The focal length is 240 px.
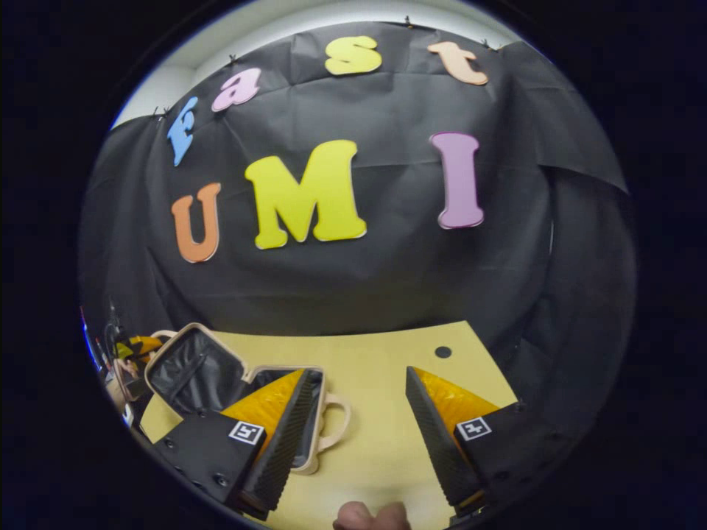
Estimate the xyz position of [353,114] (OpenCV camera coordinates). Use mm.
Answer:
(-5, -507, 547)

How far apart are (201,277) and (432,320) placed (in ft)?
2.900

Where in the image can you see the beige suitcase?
(319,383)

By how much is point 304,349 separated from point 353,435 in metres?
0.383

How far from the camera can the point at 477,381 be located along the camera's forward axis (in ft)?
1.506

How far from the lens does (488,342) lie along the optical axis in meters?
0.774

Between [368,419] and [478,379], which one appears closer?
[368,419]

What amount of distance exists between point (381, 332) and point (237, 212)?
67.5cm

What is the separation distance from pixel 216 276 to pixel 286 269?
0.302 m

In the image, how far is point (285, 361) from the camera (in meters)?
0.637

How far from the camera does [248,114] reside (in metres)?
0.564

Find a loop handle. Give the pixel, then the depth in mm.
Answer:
(339, 421), 403 mm

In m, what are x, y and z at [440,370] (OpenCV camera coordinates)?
(0.233, 0.325, 0.533)

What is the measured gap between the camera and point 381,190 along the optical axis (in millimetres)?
604

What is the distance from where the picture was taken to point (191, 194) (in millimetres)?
668

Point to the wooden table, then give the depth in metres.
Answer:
(385,368), 0.577 metres

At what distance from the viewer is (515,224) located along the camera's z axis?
618 mm

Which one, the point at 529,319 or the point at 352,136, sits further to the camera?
the point at 529,319

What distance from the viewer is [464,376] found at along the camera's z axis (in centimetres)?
48.9

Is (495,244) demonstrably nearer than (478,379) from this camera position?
No
